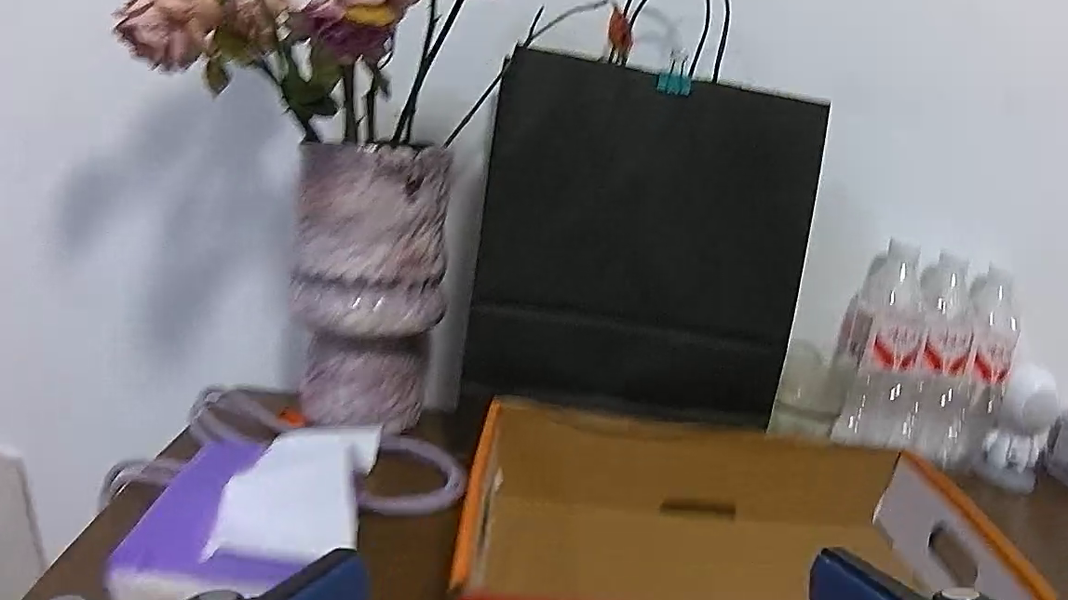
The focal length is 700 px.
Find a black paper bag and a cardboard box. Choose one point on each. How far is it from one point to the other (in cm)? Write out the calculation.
Black paper bag: at (648, 221), depth ~ 51.1 cm
Cardboard box: at (632, 566), depth ~ 43.7 cm
Offset across the image ~ 23.9 cm
Depth offset = 51.1 - 43.7 = 7.4 cm
Straight-line distance = sqrt(offset across the image**2 + depth offset**2) = sqrt(23.9**2 + 7.4**2) = 25.0 cm
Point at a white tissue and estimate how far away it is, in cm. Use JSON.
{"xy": [291, 507], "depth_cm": 29.8}
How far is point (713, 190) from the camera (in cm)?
50.5
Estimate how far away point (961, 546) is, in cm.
41.4
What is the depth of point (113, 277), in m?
0.593
